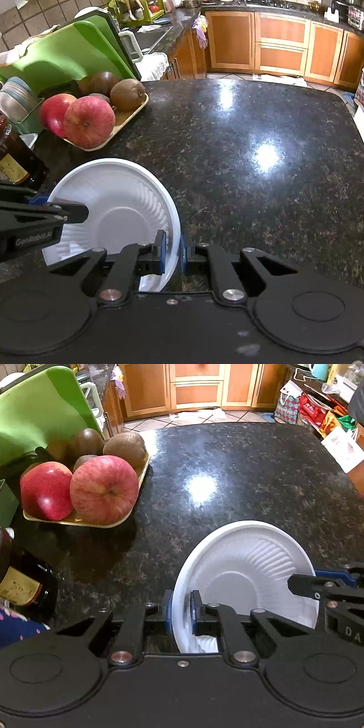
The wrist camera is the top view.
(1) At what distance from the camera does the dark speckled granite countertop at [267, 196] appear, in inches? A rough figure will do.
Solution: 9 inches
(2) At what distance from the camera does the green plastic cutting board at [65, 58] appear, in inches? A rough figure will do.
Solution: 14 inches
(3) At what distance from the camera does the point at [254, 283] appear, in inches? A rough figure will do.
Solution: 3 inches
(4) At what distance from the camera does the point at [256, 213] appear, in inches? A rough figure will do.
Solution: 9 inches
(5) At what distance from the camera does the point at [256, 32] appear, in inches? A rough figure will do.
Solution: 66 inches
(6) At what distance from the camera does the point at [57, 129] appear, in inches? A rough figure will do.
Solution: 12 inches
